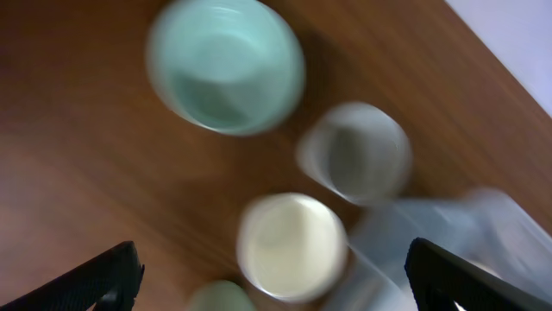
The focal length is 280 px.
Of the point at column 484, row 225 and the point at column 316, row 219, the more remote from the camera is the point at column 484, row 225.
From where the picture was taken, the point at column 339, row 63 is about 31.3 centimetres away.
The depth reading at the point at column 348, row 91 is 31.5 centimetres.
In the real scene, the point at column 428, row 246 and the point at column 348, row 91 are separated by 25.3 centimetres, point to point.
